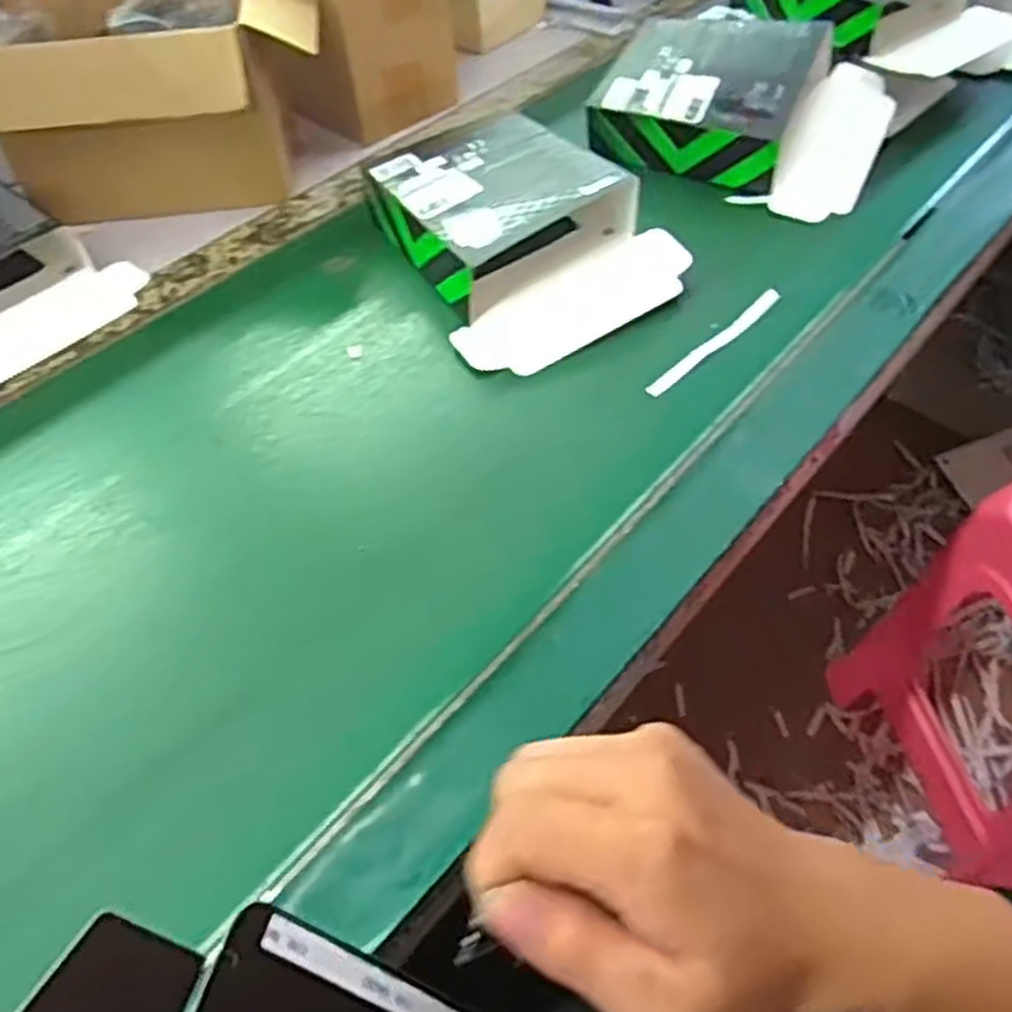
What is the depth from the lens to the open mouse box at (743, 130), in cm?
80.6
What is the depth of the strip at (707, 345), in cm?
63.8
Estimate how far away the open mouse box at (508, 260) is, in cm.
70.6
